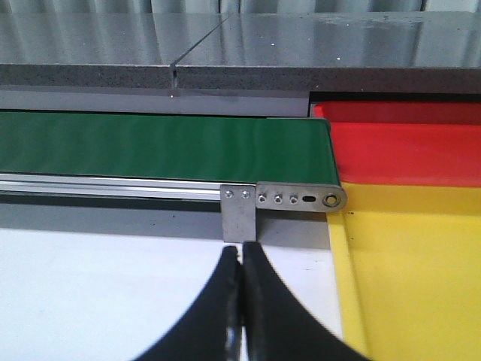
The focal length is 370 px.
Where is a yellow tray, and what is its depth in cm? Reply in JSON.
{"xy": [406, 241], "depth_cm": 36.3}
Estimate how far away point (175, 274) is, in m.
0.340
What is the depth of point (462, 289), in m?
0.311
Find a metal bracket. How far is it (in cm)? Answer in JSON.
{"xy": [237, 198], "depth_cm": 34.4}
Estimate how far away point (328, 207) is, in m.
0.334
